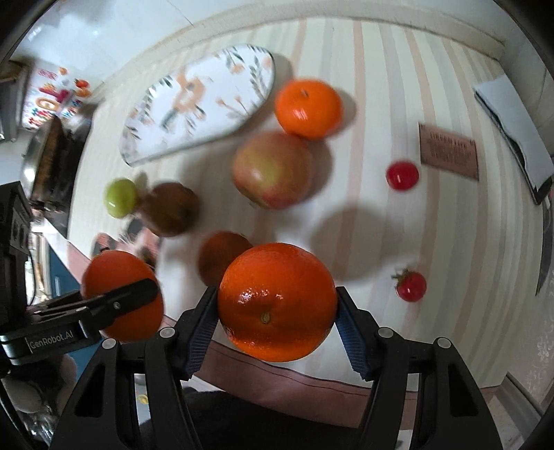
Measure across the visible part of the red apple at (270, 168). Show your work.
Real size ≈ 6.2 cm
Edges: (234, 160), (311, 179)
Apparent size = √((311 − 234)² + (179 − 160)²) = 79 px
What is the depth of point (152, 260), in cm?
26.2
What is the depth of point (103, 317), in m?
0.08
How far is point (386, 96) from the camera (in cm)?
17.2
